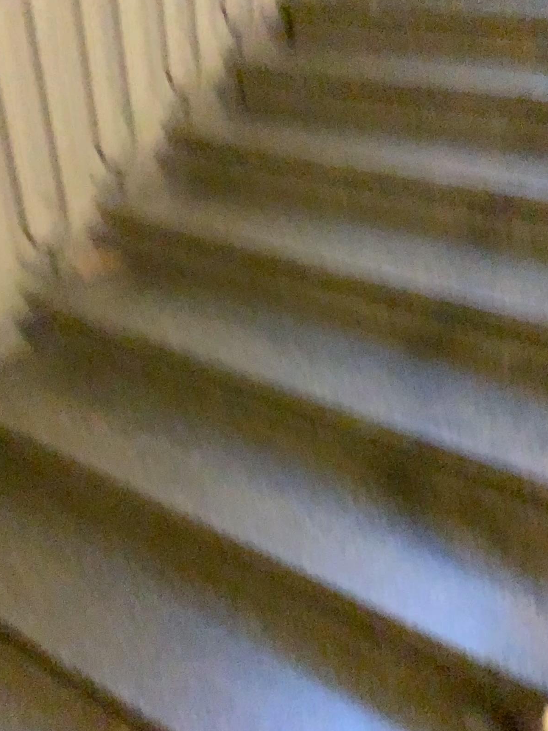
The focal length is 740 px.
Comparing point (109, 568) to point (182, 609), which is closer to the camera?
point (182, 609)

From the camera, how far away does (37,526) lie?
173cm

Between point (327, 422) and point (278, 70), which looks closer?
point (327, 422)

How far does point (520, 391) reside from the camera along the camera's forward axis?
5.08 feet

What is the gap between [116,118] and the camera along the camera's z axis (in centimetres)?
244

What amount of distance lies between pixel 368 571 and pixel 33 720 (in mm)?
737

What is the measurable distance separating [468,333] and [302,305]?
43cm

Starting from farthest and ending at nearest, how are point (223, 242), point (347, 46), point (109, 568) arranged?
point (347, 46), point (223, 242), point (109, 568)

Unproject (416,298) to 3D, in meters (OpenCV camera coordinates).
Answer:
(0.33, -0.16, 1.72)

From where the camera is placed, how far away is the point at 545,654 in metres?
1.19

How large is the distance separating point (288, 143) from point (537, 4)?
862 mm

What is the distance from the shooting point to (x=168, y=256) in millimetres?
2175

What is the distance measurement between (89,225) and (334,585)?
5.19 ft

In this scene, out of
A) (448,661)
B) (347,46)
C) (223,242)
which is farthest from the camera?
(347,46)

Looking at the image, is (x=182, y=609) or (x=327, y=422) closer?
(x=182, y=609)

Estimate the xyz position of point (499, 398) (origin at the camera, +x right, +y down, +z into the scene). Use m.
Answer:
(0.47, 0.07, 1.53)

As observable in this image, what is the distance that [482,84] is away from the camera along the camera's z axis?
6.71 feet

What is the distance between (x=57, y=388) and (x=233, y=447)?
0.54 meters

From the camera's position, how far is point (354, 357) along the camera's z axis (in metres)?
1.69

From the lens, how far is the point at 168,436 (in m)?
1.73

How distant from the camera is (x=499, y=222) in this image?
1.84 metres

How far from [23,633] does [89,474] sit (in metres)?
0.36

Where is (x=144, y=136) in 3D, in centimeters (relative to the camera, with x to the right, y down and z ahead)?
(-45, -79, 254)
